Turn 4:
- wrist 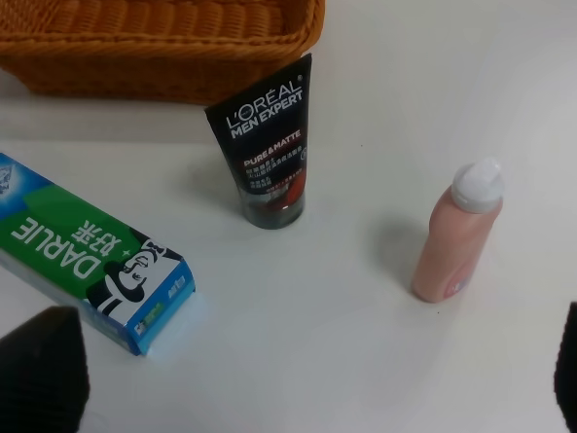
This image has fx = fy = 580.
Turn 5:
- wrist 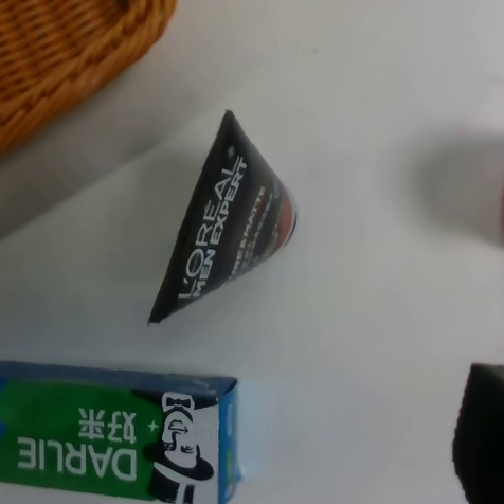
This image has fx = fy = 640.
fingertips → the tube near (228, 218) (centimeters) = 13.0
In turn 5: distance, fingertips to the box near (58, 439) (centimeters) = 23.5
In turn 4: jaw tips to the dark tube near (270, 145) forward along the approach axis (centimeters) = 26.9
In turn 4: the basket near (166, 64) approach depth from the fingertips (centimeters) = 36.4
